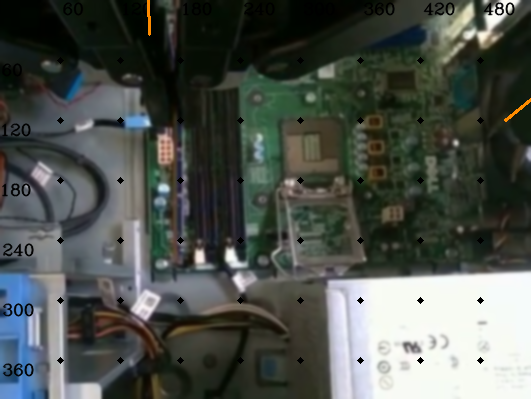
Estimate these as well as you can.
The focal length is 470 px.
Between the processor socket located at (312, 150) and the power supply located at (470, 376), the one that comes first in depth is the power supply.
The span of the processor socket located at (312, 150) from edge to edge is 4.1 cm.
